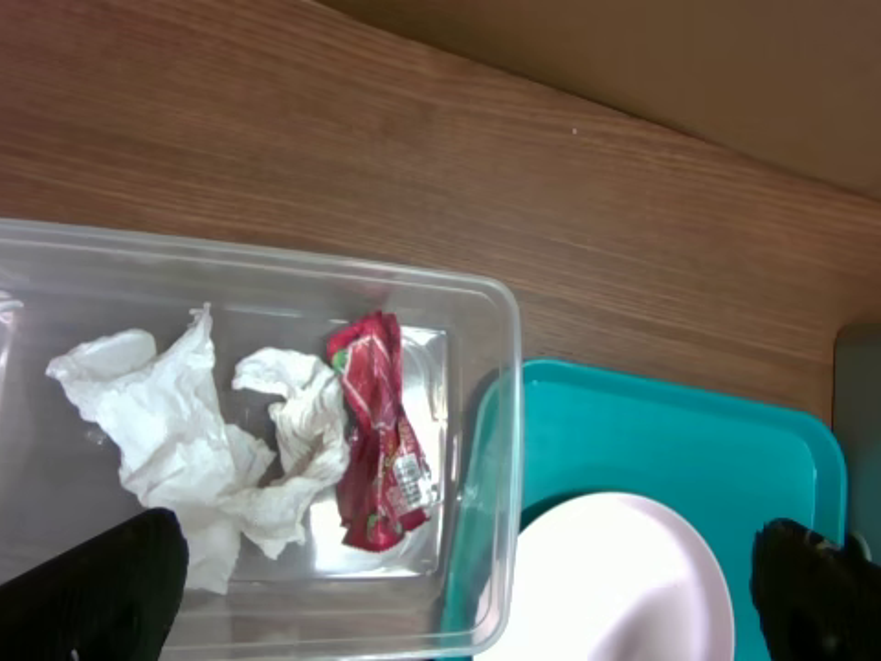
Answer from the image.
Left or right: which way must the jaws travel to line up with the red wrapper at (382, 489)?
left

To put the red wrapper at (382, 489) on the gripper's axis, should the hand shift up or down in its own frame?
down

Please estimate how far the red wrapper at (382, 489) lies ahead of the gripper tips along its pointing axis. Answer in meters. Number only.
0.197

